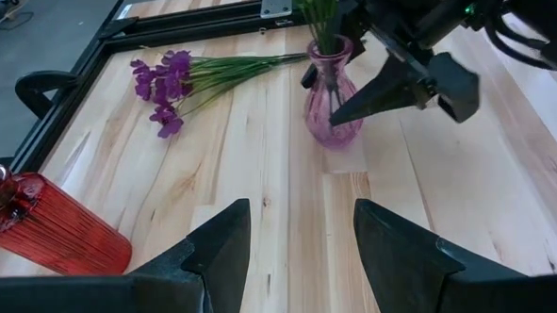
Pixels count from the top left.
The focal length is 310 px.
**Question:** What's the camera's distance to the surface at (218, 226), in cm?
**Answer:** ~8.2 cm

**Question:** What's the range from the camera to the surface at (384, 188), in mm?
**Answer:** ~288 mm

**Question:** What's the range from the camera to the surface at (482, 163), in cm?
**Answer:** ~28.7 cm

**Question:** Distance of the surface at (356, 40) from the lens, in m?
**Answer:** ~0.295 m

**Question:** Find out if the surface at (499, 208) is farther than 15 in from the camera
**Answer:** No

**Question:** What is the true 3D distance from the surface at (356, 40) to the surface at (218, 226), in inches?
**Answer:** ~10.5 in

